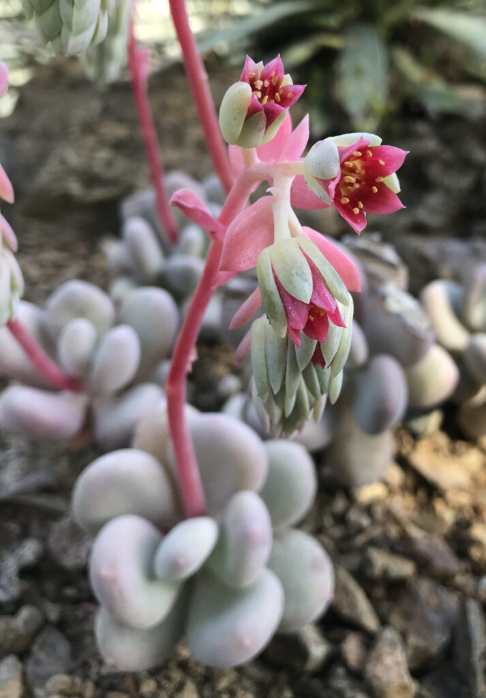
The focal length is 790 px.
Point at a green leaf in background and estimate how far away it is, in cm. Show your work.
Position in the image: (364, 77)
Opposite edges: (361, 24), (365, 129)
Apparent span = √((365 - 361)² + (129 - 24)²) = 105 px
Actual span ≈ 5.4 cm
Depth = focal length × actual span / apparent span = 790 × 5.4 / 105 = 40.6 cm
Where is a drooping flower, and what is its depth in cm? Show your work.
Position in the image: (355, 176)
Opposite edges: (309, 153), (403, 205)
Apparent span = √((403 - 309)² + (205 - 153)²) = 107 px
Actual span ≈ 1.9 cm
Depth = focal length × actual span / apparent span = 790 × 1.9 / 107 = 14.0 cm
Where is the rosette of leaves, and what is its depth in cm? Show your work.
Position in the image: (200, 553)
Opposite edges: (97, 598), (315, 487)
Apparent span = √((315 - 97)² + (598 - 487)²) = 245 px
Actual span ≈ 6.0 cm
Depth = focal length × actual span / apparent span = 790 × 6.0 / 245 = 19.3 cm
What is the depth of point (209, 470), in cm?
20.1
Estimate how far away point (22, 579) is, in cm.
22.3
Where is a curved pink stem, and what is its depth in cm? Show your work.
Position in the image: (148, 133)
Opposite edges: (132, 18), (172, 240)
Apparent span = √((172 - 132)² + (240 - 18)²) = 226 px
Actual span ≈ 7.7 cm
Depth = focal length × actual span / apparent span = 790 × 7.7 / 226 = 26.9 cm
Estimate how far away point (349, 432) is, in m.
0.241
